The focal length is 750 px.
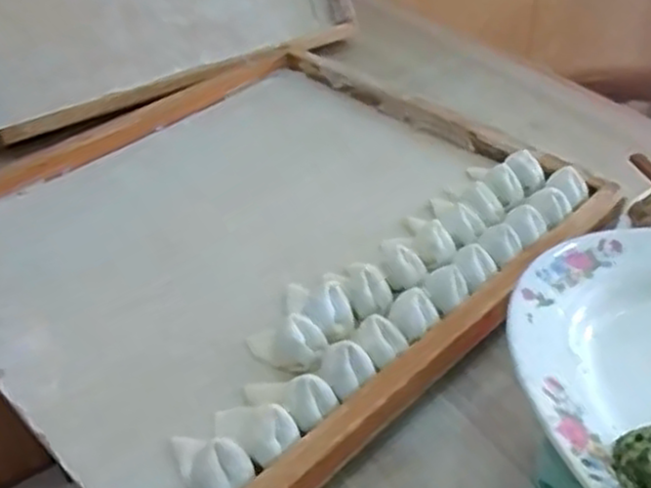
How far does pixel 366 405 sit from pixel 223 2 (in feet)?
1.979

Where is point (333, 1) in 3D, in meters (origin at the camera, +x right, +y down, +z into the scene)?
(0.009, -0.304, 0.923)

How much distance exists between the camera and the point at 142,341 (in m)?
0.532

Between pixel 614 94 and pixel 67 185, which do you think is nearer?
pixel 67 185

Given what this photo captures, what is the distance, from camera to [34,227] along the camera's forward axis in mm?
632

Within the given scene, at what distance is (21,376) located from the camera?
50.8 cm

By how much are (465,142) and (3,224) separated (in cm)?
41.5

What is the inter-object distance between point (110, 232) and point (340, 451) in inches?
11.75

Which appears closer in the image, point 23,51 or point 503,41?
point 23,51

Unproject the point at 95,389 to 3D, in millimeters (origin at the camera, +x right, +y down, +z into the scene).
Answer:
(-153, 96, 501)

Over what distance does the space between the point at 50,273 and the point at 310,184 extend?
0.235 meters

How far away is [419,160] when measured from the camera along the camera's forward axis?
0.682 meters

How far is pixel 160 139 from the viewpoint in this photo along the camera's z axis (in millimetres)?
732

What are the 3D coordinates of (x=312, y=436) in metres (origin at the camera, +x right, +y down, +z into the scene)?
(-0.008, 0.108, 0.430)

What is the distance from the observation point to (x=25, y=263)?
595 millimetres

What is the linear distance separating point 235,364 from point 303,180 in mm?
222

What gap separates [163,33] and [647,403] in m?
0.673

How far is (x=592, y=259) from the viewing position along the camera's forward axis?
451mm

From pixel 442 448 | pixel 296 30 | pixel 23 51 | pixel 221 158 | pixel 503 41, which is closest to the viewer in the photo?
pixel 442 448

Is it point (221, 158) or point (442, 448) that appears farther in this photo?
point (221, 158)

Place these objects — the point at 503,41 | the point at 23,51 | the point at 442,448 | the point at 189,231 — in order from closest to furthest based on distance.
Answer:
1. the point at 442,448
2. the point at 189,231
3. the point at 23,51
4. the point at 503,41

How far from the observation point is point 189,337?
0.532m

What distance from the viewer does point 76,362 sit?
0.518 m
